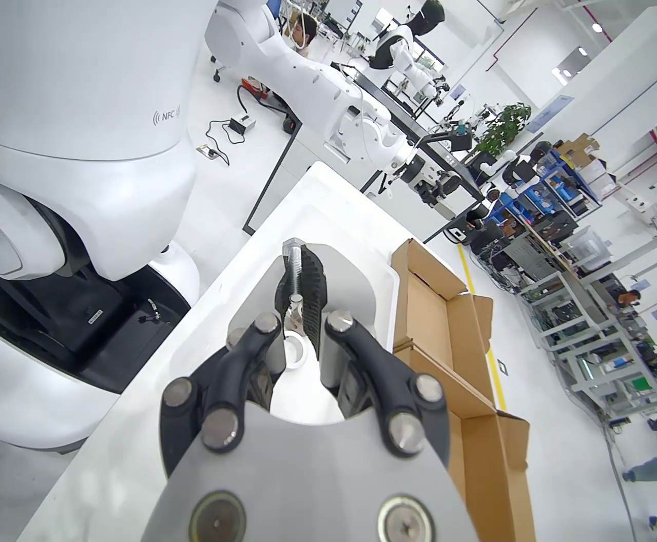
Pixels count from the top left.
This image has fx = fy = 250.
From where the picture was taken, the spot at <525, 498> is about 0.44 meters away.
Of the spot at <557, 353> and the spot at <268, 162>, the more remote from the camera is the spot at <557, 353>.
Of the spot at <520, 230> and the spot at <226, 178>, the more distant from the viewpoint is the spot at <520, 230>.
